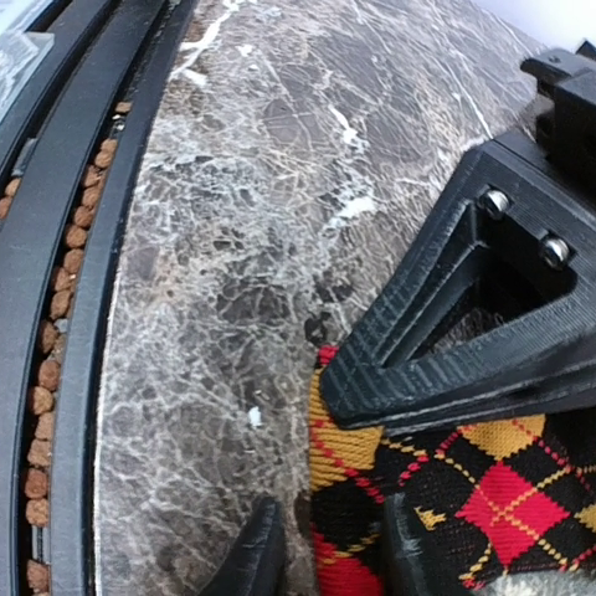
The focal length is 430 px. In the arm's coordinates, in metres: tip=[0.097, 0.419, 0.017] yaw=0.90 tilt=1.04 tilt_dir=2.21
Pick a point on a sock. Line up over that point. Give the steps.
Sock: at (518, 497)
Spot straight below the gripper: (334, 514)
Offset right in the image: about 0.069 m
Offset up in the image: about 0.002 m
Image right, in the arm's axes = (cos(yaw), sin(yaw)) = (cos(0.90), sin(0.90)) = (0.622, 0.783)
Image up, in the arm's axes = (-sin(yaw), cos(yaw)) = (-0.783, 0.622)
Move = offset right * image right + offset up * image up = 0.069 * (0.622, 0.783) + 0.002 * (-0.783, 0.622) = (0.041, 0.055) m
New position = tip + move = (0.097, 0.419) + (0.041, 0.055) = (0.138, 0.474) m
Length of the move = sqrt(0.041^2 + 0.055^2) = 0.069 m
Lined up before the move (within 0.02 m)? 0.069 >= 0.02, so no
